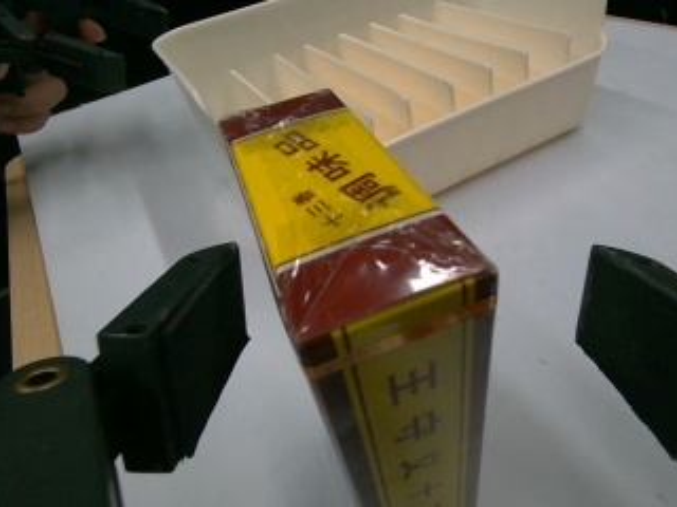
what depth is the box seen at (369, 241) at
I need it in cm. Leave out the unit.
5.4

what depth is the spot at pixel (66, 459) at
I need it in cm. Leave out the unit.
5.1

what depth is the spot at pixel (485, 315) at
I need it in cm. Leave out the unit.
5.2

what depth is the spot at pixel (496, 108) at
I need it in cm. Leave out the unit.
22.8

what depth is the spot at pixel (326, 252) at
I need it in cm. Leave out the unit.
5.5

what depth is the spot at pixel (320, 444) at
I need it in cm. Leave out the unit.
16.8

